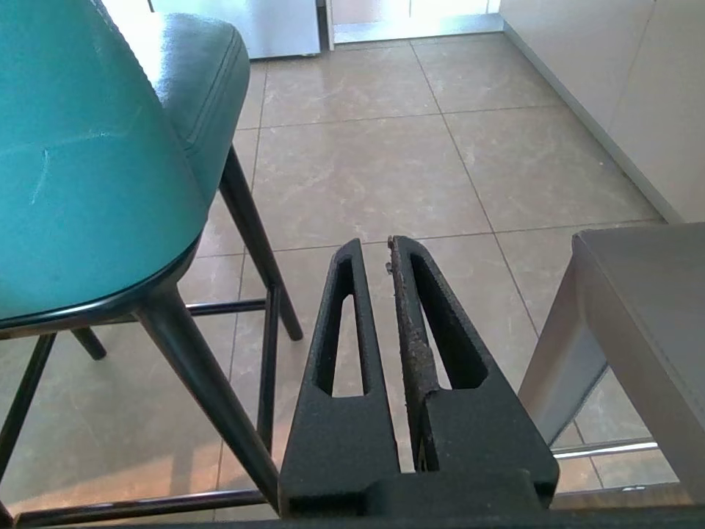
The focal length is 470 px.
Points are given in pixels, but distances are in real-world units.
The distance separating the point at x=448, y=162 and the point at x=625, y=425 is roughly 82.2 centimetres.
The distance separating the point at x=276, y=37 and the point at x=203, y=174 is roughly 172.5 centimetres.
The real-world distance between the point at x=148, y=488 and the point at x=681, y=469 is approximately 76.0 centimetres.
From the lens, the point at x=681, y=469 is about 22.9 centimetres away.
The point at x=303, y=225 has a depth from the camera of 118.8 centimetres.
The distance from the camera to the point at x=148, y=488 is 75.0 centimetres.
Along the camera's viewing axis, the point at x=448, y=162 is 136.2 centimetres out.
